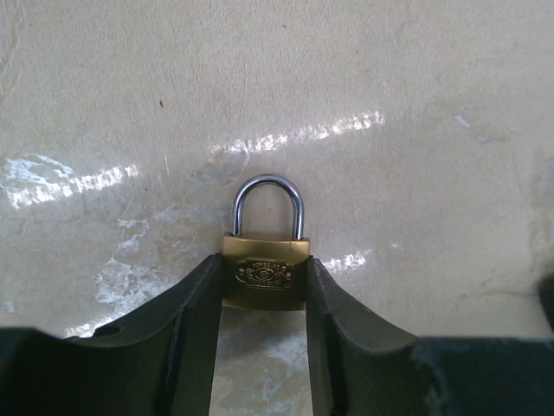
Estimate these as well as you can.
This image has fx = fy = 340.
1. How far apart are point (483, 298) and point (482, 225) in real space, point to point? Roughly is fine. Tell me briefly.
I'd say 4 centimetres.
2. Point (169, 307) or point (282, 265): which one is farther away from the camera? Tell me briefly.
Point (282, 265) is further away.
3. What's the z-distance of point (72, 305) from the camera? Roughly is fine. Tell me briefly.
Approximately 14 centimetres.
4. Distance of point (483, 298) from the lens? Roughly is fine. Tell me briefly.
17 centimetres or so.
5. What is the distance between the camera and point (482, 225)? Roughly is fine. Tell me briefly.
It's 17 centimetres away.
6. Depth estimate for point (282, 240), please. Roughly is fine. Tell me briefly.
About 14 centimetres from the camera.
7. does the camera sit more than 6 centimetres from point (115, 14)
Yes
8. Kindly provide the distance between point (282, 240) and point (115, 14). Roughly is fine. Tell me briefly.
That's roughly 11 centimetres.
